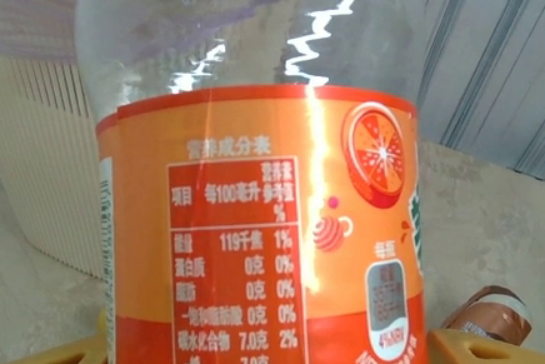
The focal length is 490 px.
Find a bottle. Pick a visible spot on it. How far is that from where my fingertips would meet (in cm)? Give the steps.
Where the fingertips would meet: at (272, 352), depth ≈ 9.4 cm
Bottle: at (250, 11), depth ≈ 7.4 cm
Ahead = object depth - fingertip depth = 7.4 - 9.4 = -2.0 cm
Right of the fingertips ≈ -0.4 cm
Down from the fingertips ≈ -5.9 cm
Distance = √(ahead² + right² + down²) = √((-2.0)² + (-0.4)² + (-5.9)²) = 6.2 cm
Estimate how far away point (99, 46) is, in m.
0.082
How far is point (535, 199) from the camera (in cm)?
63.4
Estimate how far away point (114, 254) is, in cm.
6.7
